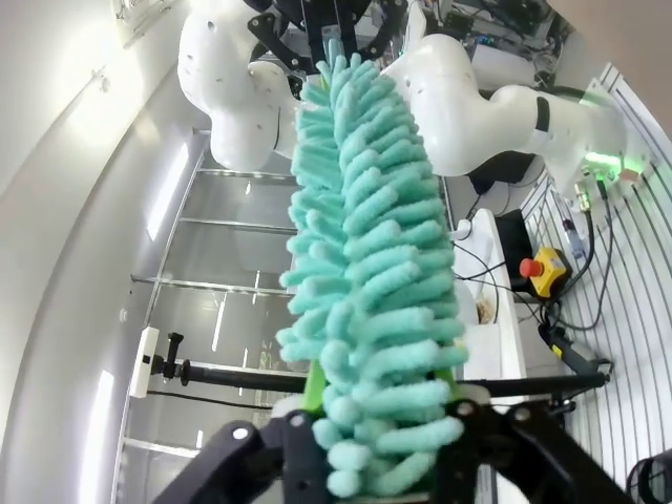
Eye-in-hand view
Q1. depth of the point at 92,13
Report lengths in m. Just the number.
A1. 1.594

Q2. depth of the point at 632,249
Report lengths in m. Just the number.
A2. 0.434

Q3. depth of the point at 501,112
Report lengths in m. Just the number.
A3. 0.449

Q4. depth of the point at 596,114
Report lengths in m. Just the number.
A4. 0.454

Q5. depth of the point at 511,435
Report lengths in m. Just the number.
A5. 0.092

